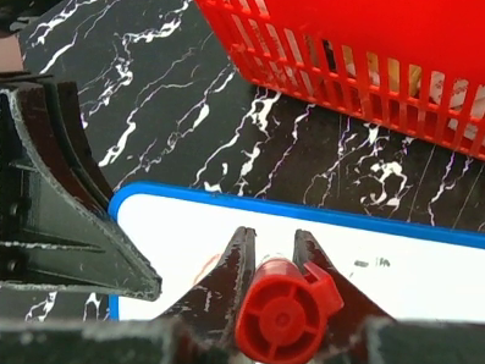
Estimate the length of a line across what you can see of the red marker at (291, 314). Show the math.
Actual size: about 1.3 cm
Opposite edges: (247, 296), (324, 329)
Apparent size = sqrt((324 - 247)^2 + (329 - 296)^2) = 84 px
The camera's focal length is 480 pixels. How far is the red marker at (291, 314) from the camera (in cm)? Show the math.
Distance = focal length * actual size / apparent size = 480 * 1.3 / 84 = 7.4 cm
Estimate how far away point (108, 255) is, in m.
0.24
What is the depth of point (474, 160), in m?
0.39
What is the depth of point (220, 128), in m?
0.44
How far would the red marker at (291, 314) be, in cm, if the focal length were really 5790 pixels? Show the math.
Distance = focal length * actual size / apparent size = 5790 * 1.3 / 84 = 89.6 cm
